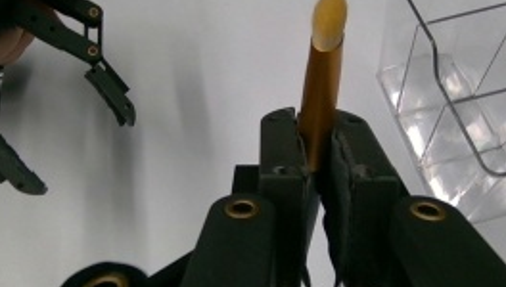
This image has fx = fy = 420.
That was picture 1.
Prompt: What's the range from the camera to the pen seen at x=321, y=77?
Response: 84mm

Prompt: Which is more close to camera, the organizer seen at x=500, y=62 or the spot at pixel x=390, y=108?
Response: the organizer seen at x=500, y=62

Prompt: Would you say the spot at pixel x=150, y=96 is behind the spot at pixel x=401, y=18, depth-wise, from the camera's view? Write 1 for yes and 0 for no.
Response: 1

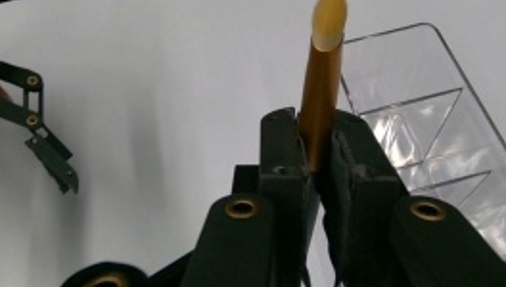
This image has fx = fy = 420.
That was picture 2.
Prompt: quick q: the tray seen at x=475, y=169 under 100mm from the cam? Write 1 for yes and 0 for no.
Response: 0

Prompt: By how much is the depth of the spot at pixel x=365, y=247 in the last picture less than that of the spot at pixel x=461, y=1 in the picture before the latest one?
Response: 175mm

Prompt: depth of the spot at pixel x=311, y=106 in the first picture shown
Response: 89mm

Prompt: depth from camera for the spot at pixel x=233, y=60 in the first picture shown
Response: 342mm

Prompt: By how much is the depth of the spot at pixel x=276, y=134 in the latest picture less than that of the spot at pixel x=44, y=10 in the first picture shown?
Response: 139mm

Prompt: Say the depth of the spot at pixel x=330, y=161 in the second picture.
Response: 92mm

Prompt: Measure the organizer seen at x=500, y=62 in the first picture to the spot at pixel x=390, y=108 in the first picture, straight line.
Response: 81mm

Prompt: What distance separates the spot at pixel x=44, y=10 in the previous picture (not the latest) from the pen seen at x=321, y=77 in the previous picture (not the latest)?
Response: 206mm

